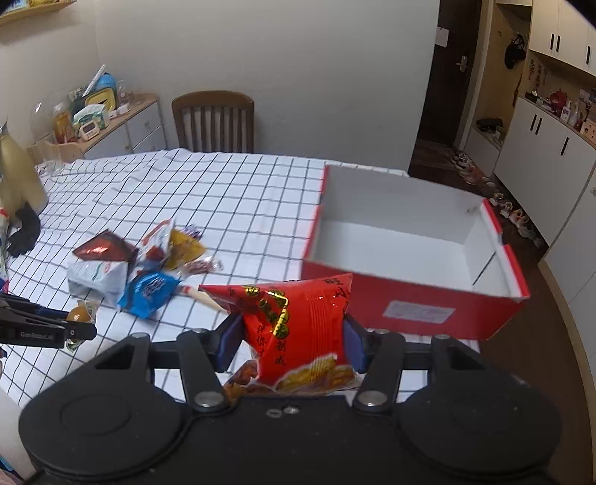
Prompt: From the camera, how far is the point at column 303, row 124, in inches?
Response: That's 45.9 in.

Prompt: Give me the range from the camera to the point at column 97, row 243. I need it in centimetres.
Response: 33.9 cm from the camera.

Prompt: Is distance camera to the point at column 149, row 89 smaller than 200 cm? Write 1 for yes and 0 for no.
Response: 1

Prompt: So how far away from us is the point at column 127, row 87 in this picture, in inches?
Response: Roughly 39.6 in from the viewpoint.

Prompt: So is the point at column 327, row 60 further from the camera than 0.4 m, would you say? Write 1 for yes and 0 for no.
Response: 1

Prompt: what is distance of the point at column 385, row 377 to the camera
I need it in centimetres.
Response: I'd say 6.6 cm.

